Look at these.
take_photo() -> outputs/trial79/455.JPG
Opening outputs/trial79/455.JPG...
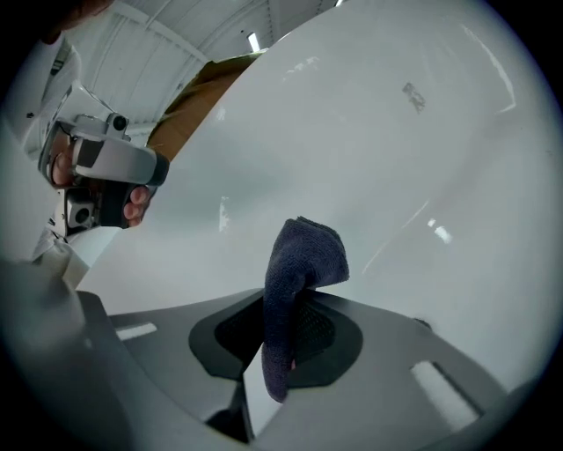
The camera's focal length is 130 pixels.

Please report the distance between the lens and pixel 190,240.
211 mm.
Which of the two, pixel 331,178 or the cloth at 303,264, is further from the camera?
Pixel 331,178.
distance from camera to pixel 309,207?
227 mm.
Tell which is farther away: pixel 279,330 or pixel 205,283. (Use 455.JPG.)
Pixel 205,283.
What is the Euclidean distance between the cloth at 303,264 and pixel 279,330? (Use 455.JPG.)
55 mm.
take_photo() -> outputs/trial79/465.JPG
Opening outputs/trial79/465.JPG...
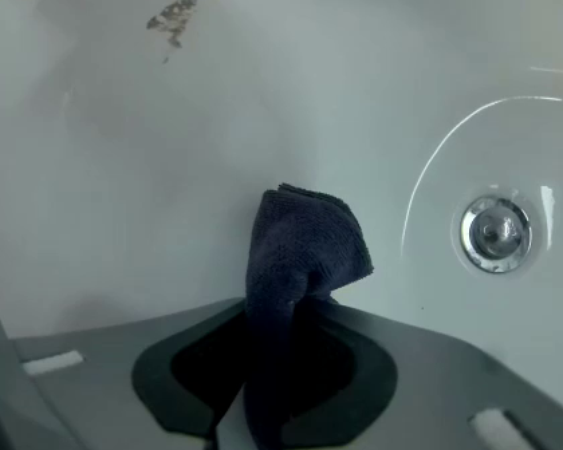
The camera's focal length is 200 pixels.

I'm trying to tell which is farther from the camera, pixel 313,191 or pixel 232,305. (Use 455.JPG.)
Pixel 313,191.
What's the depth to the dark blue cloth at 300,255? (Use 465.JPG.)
92 mm.
